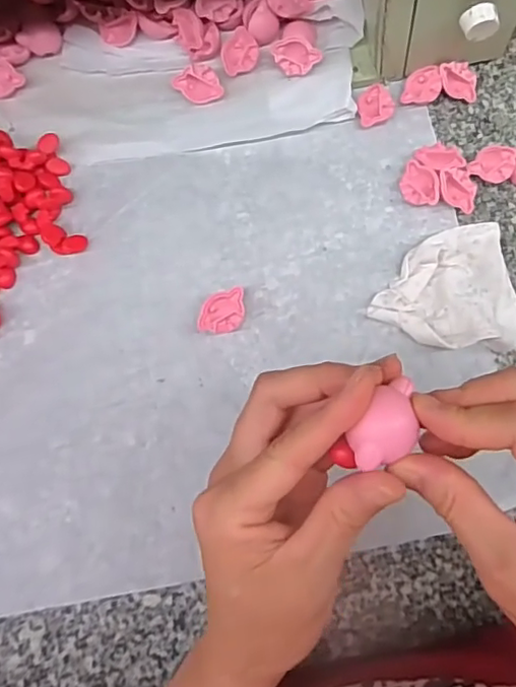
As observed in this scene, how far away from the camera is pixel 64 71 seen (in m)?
0.447

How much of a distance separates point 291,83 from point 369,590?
14.17 inches

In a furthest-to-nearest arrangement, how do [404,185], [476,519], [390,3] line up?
[404,185]
[390,3]
[476,519]

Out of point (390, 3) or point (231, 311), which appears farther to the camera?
point (231, 311)

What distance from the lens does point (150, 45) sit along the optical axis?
0.440 metres

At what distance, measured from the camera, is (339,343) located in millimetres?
410

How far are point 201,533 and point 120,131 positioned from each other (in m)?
0.317

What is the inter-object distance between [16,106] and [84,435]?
25.7 centimetres

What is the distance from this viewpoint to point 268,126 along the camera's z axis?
429mm

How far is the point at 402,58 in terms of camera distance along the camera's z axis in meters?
0.396

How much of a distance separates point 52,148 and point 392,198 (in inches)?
10.31

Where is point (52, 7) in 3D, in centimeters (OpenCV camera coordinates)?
(-16.7, -27.3, 45.0)

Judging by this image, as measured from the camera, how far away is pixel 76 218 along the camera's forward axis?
44.8 centimetres

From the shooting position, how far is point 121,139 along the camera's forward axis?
0.439 m

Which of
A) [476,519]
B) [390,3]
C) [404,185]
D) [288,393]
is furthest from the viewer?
[404,185]

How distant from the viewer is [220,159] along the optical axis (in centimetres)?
43.8

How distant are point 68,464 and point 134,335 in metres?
0.092

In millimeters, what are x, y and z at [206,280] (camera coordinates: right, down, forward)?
(-36, -49, 426)

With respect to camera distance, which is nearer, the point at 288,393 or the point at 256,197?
the point at 288,393

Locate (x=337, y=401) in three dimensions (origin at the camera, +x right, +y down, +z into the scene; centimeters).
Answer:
(3.0, 2.0, 21.8)

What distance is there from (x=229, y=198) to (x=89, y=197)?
0.107 meters

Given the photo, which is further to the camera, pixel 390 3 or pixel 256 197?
pixel 256 197

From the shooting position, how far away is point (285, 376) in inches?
9.61
